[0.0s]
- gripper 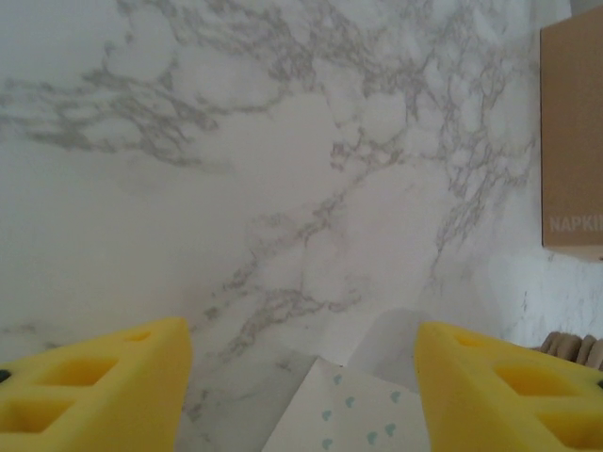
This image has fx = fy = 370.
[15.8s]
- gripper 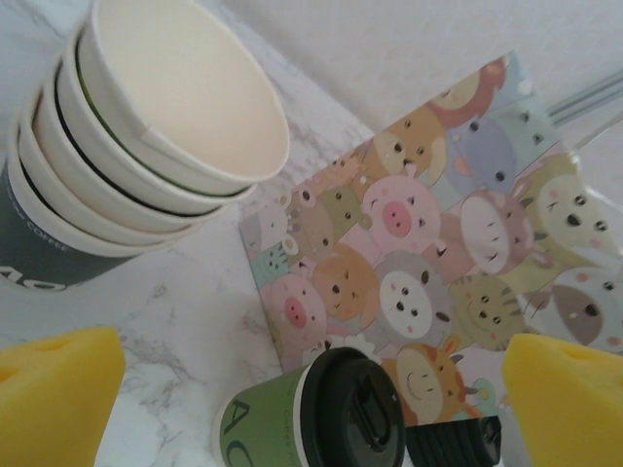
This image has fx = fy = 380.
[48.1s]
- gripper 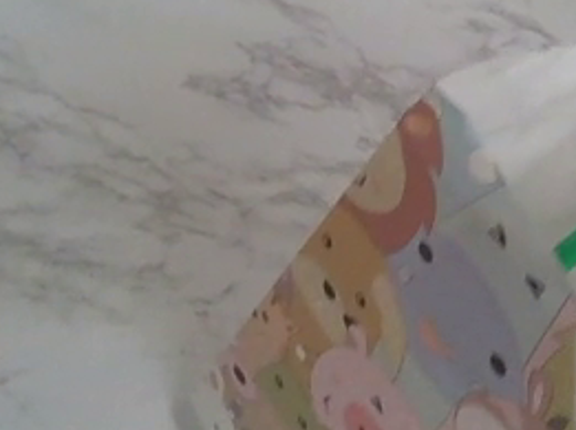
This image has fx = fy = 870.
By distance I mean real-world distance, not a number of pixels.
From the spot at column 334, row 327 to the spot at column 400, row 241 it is 2.1 in.
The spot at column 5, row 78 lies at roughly 19.6 in from the camera.
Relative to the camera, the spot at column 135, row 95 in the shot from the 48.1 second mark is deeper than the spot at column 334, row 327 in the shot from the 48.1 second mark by 9.3 in.
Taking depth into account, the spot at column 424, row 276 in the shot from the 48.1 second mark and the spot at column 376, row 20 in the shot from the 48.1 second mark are 17.0 in apart.
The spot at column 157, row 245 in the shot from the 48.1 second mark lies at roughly 18.8 in from the camera.
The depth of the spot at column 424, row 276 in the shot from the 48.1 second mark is 9.5 in.
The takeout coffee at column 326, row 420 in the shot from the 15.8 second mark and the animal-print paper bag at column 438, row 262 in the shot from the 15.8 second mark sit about 5.1 in from each other.
